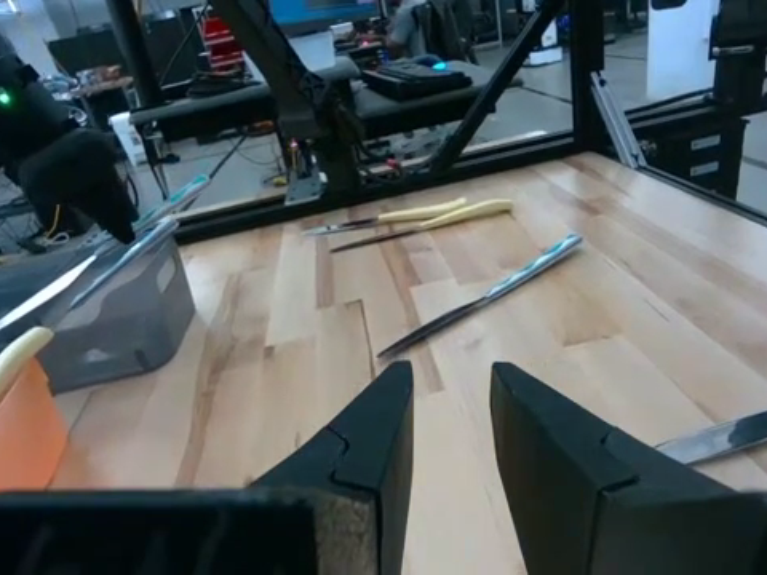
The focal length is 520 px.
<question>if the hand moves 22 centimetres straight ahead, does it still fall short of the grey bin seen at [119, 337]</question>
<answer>Yes</answer>
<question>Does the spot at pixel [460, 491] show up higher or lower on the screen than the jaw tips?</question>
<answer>The spot at pixel [460, 491] is lower in the photo.</answer>
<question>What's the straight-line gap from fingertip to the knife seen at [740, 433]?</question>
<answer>The straight-line distance between the gripper tips and the knife seen at [740, 433] is 23.3 centimetres.</answer>
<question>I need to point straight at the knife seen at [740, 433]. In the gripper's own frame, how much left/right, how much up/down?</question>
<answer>To center the knife seen at [740, 433] on the tool axis, the gripper moves 16.3 centimetres to the right and 10.4 centimetres down.</answer>
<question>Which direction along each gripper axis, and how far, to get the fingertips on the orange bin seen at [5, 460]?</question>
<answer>Your fingertips get to the orange bin seen at [5, 460] if you move the hand 23.9 centimetres to the left, 13.5 centimetres down and 14.5 centimetres forward.</answer>
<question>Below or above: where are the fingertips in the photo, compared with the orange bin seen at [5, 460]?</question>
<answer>The fingertips appear above the orange bin seen at [5, 460] in the photo.</answer>
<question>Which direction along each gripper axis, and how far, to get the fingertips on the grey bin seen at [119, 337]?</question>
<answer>In the gripper's frame, the offset from the fingertips to the grey bin seen at [119, 337] is 24.3 centimetres to the left, 12.1 centimetres down and 28.1 centimetres forward.</answer>
